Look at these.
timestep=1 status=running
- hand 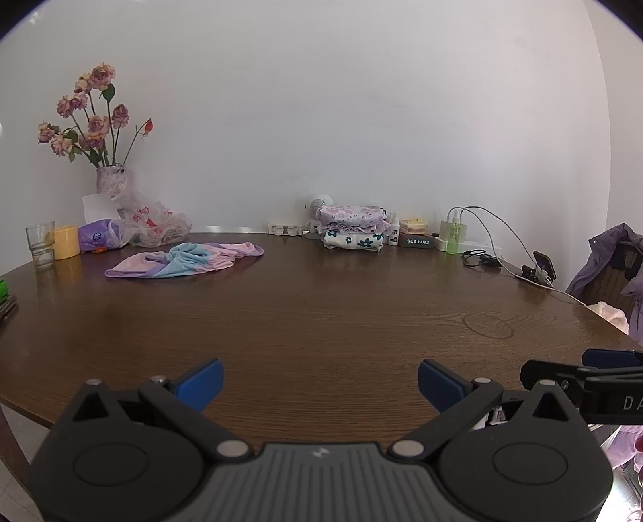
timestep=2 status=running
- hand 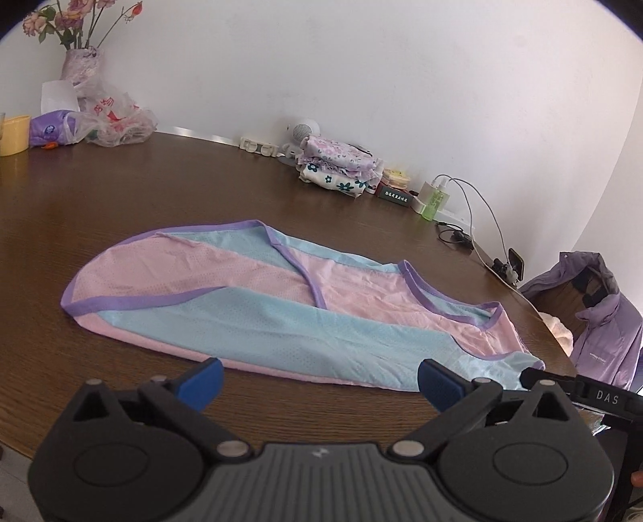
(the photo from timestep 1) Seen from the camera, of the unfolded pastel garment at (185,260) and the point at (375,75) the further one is the point at (375,75).
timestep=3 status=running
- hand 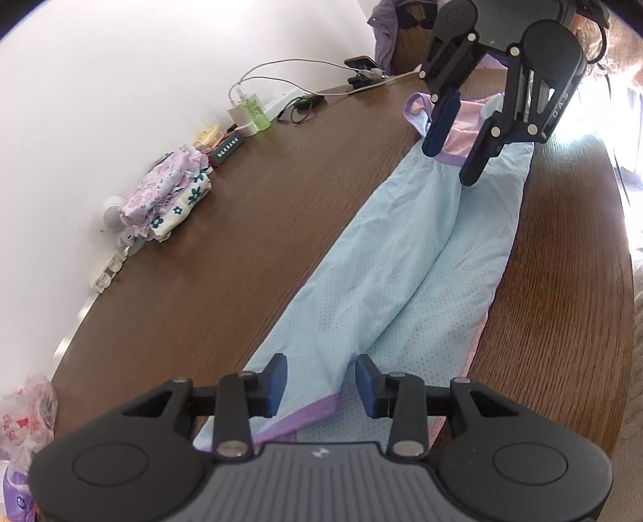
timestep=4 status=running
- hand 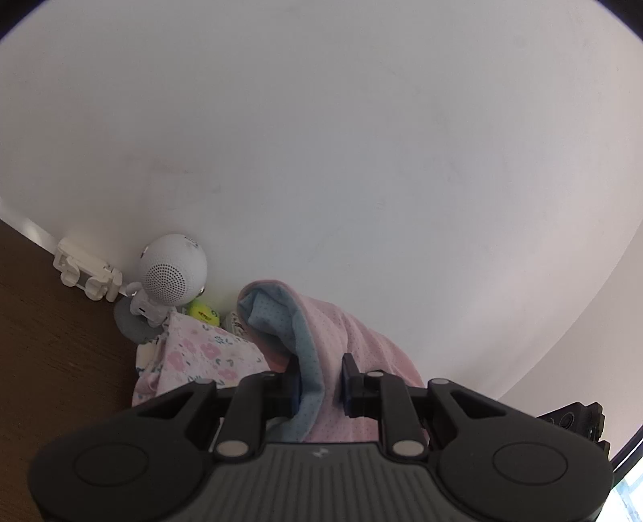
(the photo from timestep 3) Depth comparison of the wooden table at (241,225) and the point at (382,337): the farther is the wooden table at (241,225).
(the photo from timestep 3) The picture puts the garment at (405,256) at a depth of 8.1 inches.
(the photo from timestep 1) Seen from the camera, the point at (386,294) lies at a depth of 18.1 inches.
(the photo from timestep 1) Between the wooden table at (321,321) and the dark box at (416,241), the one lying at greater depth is the dark box.
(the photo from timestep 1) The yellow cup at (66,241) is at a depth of 22.4 inches.
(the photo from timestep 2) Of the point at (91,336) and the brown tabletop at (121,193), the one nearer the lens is the point at (91,336).
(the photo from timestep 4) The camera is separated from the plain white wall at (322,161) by 13.8 inches.
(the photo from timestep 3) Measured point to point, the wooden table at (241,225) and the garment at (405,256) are 9.5 inches apart.
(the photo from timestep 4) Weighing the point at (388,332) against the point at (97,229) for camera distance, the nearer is the point at (97,229).
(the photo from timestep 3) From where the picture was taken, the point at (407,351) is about 6.8 inches away.
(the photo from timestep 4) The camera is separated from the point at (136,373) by 10.8 inches.
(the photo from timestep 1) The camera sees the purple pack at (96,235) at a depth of 24.1 inches.
